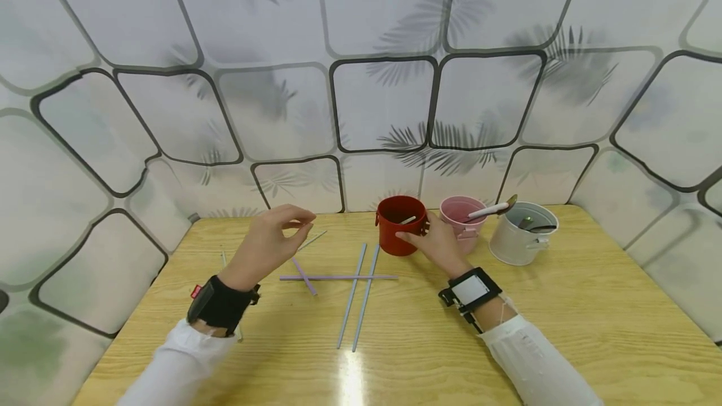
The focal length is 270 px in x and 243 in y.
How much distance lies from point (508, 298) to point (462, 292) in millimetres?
75

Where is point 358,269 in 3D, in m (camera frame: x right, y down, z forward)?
(-0.003, 0.156, 0.564)

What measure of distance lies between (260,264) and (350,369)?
0.24 m

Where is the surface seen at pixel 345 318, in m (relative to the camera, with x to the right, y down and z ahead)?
(-0.025, 0.231, 0.484)

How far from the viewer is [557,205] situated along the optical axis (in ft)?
2.31

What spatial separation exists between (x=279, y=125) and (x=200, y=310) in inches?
14.48

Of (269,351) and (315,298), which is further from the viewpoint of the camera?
(315,298)

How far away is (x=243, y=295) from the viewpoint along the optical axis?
1.147 ft

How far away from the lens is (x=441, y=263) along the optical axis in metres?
0.44

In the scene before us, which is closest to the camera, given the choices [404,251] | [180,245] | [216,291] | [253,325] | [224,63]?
[216,291]

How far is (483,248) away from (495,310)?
23.0 centimetres

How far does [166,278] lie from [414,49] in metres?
0.70

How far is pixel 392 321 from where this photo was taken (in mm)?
479

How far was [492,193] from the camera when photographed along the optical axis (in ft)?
2.21

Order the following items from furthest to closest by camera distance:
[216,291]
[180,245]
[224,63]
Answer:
[180,245] > [224,63] > [216,291]

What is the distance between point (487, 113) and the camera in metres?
0.54

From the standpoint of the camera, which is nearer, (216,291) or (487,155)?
(216,291)

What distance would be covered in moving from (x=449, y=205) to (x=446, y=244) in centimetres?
15.5

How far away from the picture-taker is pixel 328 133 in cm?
55.4

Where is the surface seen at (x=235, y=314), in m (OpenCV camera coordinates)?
(-0.162, 0.162, 0.353)

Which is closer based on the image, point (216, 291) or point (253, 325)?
point (216, 291)

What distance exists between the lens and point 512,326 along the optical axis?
375 mm

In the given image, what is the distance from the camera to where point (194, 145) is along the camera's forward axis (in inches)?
21.16
